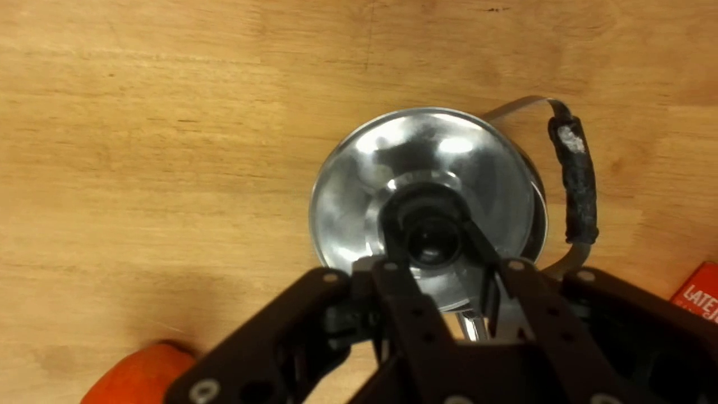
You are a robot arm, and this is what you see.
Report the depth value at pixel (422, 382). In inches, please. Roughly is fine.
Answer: Around 3in.
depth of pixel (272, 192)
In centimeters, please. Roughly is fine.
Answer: It's roughly 29cm from the lens.
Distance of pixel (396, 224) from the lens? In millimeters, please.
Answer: I'd estimate 159mm.
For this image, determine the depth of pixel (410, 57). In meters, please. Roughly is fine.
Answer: Maybe 0.25m.
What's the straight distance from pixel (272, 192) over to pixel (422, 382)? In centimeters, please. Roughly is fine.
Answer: It comes to 23cm.
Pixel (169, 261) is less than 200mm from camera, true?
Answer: no
